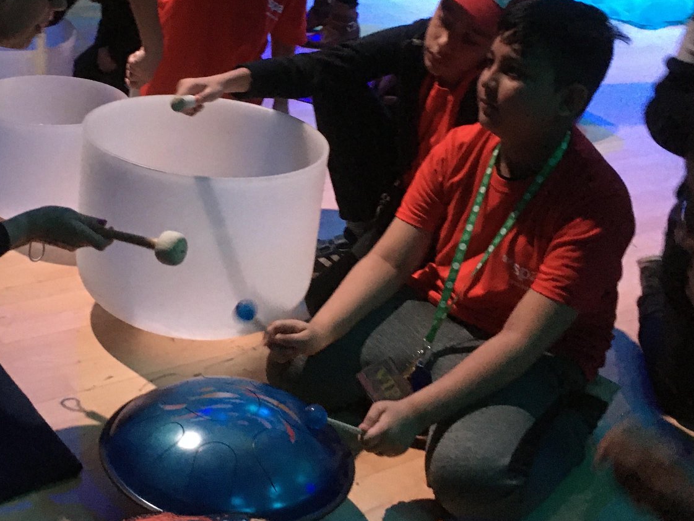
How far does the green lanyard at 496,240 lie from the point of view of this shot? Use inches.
The camera is 83.3 inches from the green lanyard at 496,240.

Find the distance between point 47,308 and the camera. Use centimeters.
Point 47,308 sits about 250.9 centimeters away.

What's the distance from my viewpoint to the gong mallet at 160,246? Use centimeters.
It's 212.0 centimeters away.

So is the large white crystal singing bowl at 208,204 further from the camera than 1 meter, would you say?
yep

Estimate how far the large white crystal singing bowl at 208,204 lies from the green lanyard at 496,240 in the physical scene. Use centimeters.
About 47.7 centimeters apart.

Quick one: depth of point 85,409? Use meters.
About 2.226 meters.

